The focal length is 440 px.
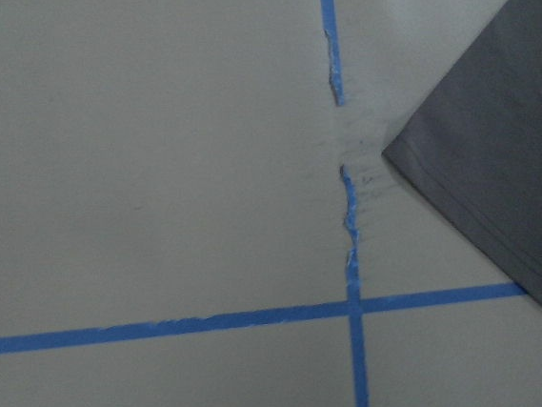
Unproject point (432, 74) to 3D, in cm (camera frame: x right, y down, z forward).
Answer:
(12.3, -9.7, 33.5)

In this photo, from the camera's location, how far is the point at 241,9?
1.070 feet

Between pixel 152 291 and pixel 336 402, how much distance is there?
14.4 cm

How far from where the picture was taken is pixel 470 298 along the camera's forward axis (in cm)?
31.4

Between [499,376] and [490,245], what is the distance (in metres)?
0.093

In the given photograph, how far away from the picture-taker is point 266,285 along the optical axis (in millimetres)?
302

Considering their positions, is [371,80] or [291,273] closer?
[291,273]

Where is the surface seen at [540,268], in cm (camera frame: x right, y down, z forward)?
(20.0, 4.8, 32.2)

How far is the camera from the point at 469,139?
331mm

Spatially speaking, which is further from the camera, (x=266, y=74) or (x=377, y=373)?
(x=266, y=74)

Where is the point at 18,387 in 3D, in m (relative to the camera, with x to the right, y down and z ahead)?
(-0.159, 0.116, 0.279)

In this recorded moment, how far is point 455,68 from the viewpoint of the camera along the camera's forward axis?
13.29 inches

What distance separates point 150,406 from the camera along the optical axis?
28.4 centimetres

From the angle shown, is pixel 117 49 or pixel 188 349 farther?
pixel 117 49

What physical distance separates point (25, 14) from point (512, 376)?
1.396 feet

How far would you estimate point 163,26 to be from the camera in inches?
12.56

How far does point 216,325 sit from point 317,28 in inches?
8.88

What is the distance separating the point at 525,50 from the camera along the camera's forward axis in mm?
346

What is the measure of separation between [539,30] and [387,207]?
0.195 m

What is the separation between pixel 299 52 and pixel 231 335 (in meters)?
0.206

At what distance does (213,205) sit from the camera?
30.6 centimetres
